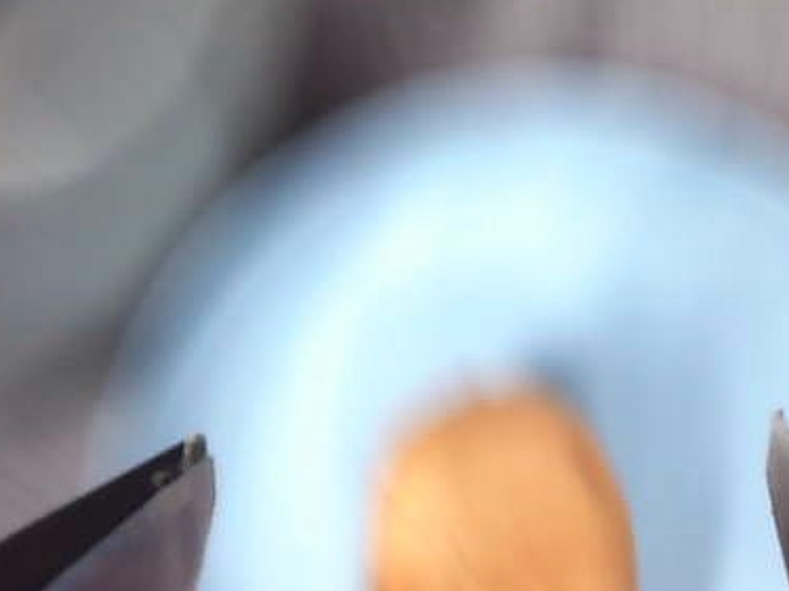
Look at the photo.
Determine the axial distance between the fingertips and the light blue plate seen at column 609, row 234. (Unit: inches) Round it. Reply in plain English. Measured along the approach axis, the fingertips are short of the light blue plate seen at column 609, row 234 by 4 in.
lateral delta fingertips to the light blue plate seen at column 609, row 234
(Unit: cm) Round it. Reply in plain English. To line the gripper up with the light blue plate seen at column 609, row 234, it needs to move 3 cm to the right.
